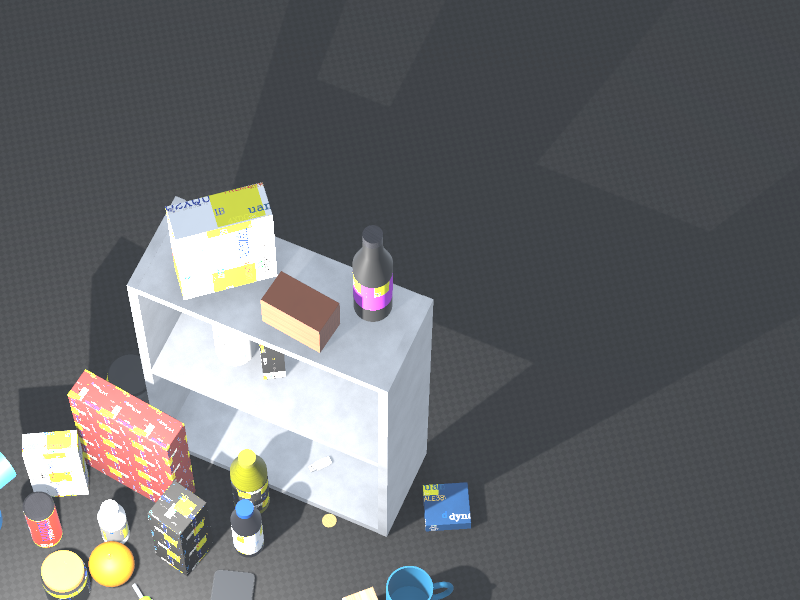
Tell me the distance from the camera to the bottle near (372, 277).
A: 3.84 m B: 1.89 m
A
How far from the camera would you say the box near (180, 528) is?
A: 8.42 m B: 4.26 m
B
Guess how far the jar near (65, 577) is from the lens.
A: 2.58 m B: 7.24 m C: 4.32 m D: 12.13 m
C
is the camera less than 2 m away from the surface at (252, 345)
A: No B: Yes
A
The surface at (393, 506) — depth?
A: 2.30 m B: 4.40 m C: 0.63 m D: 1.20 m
B
